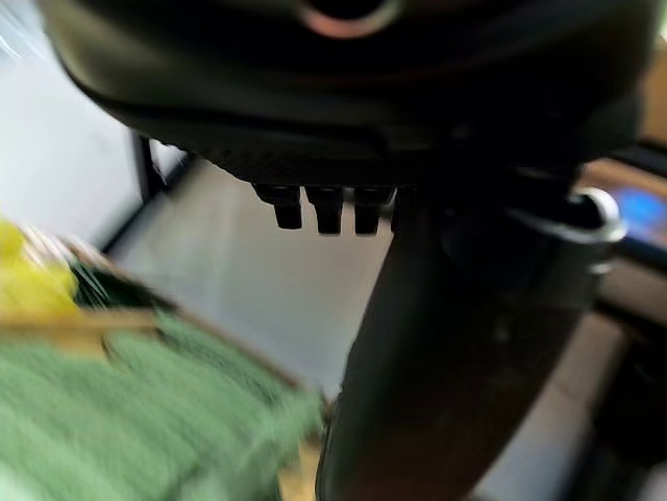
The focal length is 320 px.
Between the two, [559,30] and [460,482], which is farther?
[460,482]

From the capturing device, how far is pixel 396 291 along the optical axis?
6.5cm

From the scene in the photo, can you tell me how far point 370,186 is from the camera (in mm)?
88

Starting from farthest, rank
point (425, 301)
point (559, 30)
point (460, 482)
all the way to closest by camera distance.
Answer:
point (460, 482) > point (425, 301) > point (559, 30)

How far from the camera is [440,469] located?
0.082m

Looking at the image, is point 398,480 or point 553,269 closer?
point 553,269

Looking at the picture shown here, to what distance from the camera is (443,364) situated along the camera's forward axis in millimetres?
64

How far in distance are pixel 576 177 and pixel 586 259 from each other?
1.6 centimetres

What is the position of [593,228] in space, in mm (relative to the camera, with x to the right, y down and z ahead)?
(37, -5, 49)

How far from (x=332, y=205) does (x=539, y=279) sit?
9.3 cm

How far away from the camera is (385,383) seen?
0.072 metres

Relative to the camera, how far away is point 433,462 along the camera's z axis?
0.267 feet

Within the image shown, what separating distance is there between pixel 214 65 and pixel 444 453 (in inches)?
3.61

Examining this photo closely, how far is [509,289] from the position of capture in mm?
52

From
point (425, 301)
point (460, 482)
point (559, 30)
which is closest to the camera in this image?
point (559, 30)

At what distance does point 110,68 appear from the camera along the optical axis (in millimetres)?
46

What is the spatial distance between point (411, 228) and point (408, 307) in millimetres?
16

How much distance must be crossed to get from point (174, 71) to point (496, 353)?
70 mm

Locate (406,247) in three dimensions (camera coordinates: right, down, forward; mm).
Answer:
(11, -3, 61)

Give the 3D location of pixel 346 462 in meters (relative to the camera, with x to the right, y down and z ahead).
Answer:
(-0.001, 0.059, 0.095)

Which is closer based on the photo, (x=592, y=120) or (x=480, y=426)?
(x=592, y=120)

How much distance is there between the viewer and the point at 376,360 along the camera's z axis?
72mm
